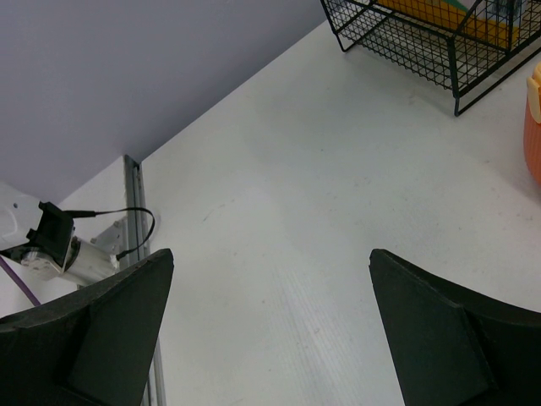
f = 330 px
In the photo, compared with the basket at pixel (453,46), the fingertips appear lower.
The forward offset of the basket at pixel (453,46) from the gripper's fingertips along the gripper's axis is 0.247 meters.
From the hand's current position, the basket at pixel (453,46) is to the right.
